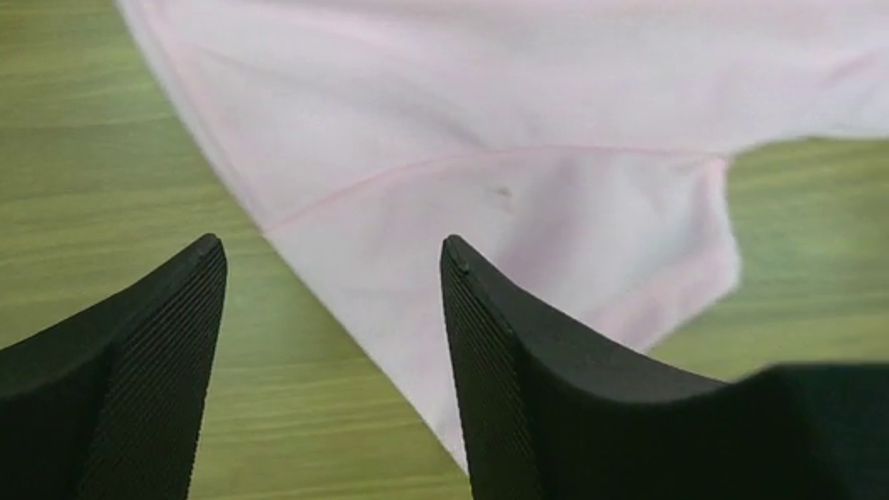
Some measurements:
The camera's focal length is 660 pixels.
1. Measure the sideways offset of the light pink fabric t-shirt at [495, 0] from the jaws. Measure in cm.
I need to move sideways to line up with the light pink fabric t-shirt at [495, 0], and the move is 5.8 cm right.
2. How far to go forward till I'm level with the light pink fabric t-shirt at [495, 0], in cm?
The remaining forward travel before the fingers are even with the light pink fabric t-shirt at [495, 0] is 12.2 cm.
